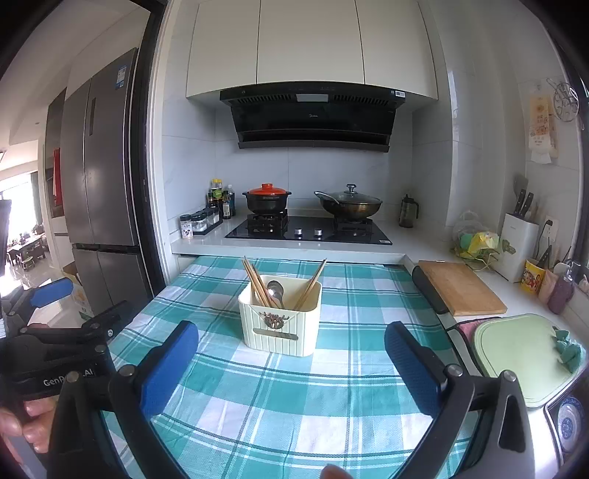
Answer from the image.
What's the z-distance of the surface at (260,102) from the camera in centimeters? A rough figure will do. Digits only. 96
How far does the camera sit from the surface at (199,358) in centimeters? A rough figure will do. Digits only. 43
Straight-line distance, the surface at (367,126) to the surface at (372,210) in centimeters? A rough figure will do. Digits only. 48
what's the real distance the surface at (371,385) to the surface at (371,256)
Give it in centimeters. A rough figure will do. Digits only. 57
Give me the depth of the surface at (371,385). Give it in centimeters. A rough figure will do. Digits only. 37
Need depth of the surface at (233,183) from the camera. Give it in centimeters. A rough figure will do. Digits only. 139
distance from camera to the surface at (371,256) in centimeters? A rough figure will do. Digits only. 86
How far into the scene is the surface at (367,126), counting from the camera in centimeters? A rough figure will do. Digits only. 103
